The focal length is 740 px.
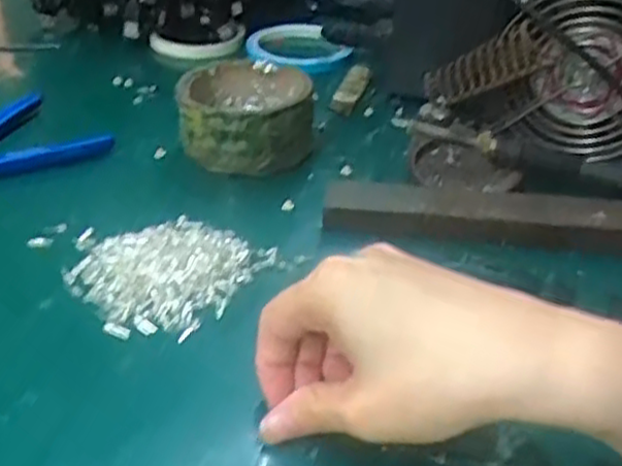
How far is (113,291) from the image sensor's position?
14.38 inches

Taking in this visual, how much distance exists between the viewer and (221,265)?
1.259 feet

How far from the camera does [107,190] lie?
45.3 centimetres

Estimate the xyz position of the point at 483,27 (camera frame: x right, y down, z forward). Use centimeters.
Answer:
(10.6, -12.7, 46.1)

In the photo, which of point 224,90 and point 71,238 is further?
point 224,90

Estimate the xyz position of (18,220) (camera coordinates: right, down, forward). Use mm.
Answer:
(-168, -7, 419)

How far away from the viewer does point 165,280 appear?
0.371m

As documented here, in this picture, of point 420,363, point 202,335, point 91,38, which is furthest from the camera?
point 91,38

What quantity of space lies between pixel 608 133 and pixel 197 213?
0.860 feet

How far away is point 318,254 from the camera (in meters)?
0.420

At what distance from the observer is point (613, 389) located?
247 millimetres

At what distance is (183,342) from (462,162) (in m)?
0.220

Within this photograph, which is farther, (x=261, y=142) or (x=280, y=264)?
(x=261, y=142)

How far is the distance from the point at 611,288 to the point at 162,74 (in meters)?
0.390

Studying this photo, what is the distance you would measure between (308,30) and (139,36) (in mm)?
142

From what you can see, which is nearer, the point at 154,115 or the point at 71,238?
the point at 71,238

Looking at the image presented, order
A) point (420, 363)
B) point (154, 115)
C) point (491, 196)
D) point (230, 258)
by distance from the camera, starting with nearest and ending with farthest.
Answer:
point (420, 363) → point (230, 258) → point (491, 196) → point (154, 115)

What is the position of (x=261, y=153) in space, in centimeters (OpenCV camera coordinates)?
(-3.1, -4.9, 45.5)

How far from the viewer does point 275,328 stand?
304 millimetres

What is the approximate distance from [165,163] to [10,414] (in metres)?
0.208

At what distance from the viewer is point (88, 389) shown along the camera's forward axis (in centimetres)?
32.0

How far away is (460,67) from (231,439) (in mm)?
274

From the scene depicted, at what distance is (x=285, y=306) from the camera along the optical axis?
0.972ft
